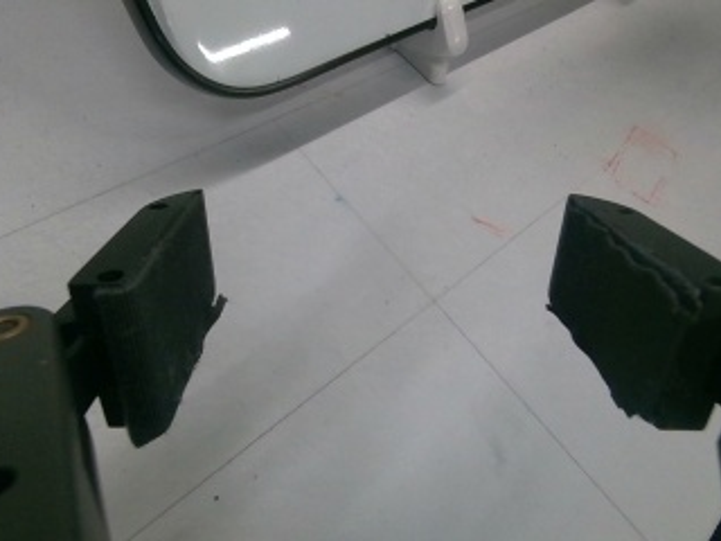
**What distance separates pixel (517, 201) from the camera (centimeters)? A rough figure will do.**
approx. 20 centimeters

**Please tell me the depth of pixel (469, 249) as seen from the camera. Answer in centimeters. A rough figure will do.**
approx. 18 centimeters

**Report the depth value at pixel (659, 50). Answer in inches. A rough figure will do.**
approx. 11 inches

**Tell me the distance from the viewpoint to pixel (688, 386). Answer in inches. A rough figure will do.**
approx. 3 inches

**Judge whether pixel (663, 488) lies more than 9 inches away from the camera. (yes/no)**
no

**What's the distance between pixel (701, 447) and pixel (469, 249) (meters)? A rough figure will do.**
approx. 0.10 meters

